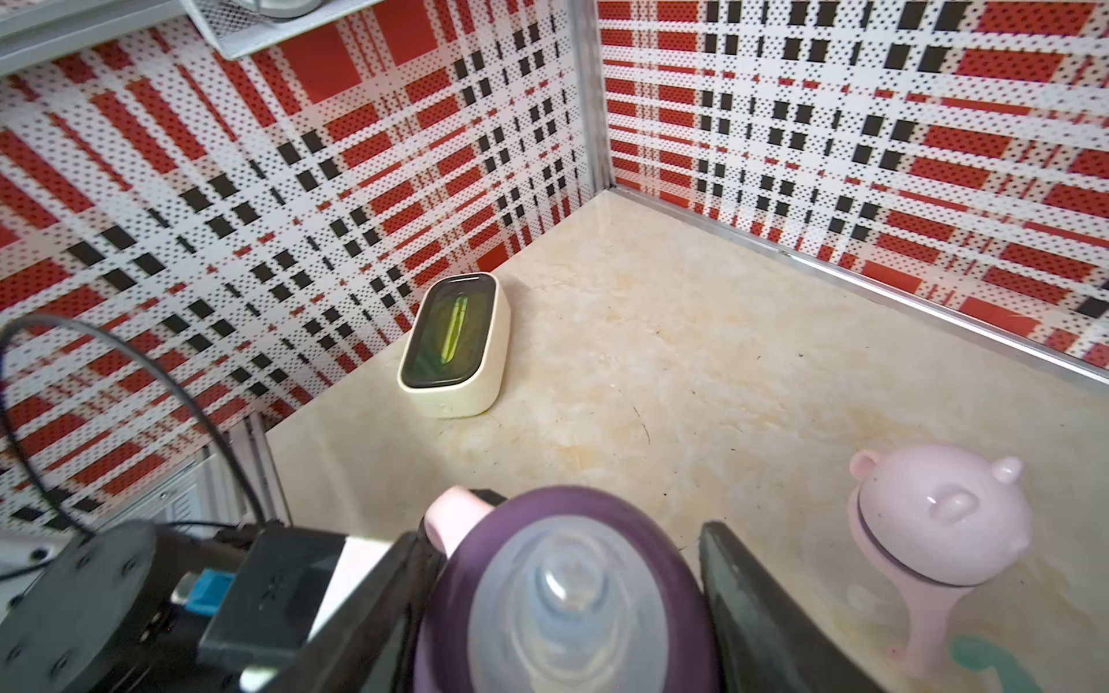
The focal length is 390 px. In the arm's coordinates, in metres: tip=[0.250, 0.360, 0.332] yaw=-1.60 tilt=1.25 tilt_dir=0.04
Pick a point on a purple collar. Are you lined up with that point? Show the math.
Purple collar: pixel (457, 576)
Spot straight below the gripper: (560, 562)
Error right in the image ≈ -0.017 m
Error up in the image ≈ -0.008 m
Image right, in the arm's axes = (cos(yaw), sin(yaw)) = (cos(-1.60), sin(-1.60)) = (-0.029, -1.000)
Image up, in the arm's axes = (-sin(yaw), cos(yaw)) = (1.000, -0.029)
Move = error right * image right + error up * image up = -0.017 * (-0.029, -1.000) + (-0.008) * (1.000, -0.029) = (-0.008, 0.017) m
Target = tip + move = (0.250, 0.360) + (-0.008, 0.017) = (0.242, 0.377) m
Length of the move = sqrt((-0.008)^2 + 0.017^2) = 0.019 m
Lined up (within 0.02 m)? 0.019 < 0.02, so yes
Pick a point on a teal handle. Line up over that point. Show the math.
Teal handle: pixel (983, 660)
Spot straight below the gripper: (560, 562)
Error right in the image ≈ 0.210 m
Error up in the image ≈ 0.007 m (as if seen from straight overhead; perspective puts the point's pixel below the landing spot)
Image right, in the arm's axes = (cos(yaw), sin(yaw)) = (cos(-1.60), sin(-1.60)) = (-0.029, -1.000)
Image up, in the arm's axes = (-sin(yaw), cos(yaw)) = (1.000, -0.029)
Move = error right * image right + error up * image up = 0.210 * (-0.029, -1.000) + 0.007 * (1.000, -0.029) = (0.001, -0.210) m
Target = tip + move = (0.250, 0.360) + (0.001, -0.210) = (0.251, 0.150) m
Length of the move = sqrt(0.001^2 + (-0.210)^2) = 0.210 m
Lined up before the move (within 0.02 m)? 0.210 >= 0.02, so no
